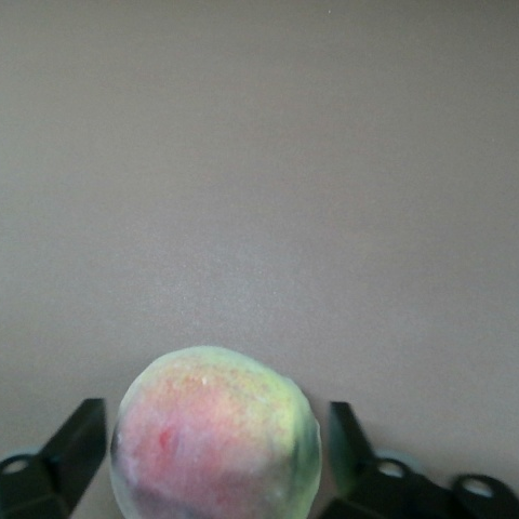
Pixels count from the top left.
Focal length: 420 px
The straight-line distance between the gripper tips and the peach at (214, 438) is 0.034 m.
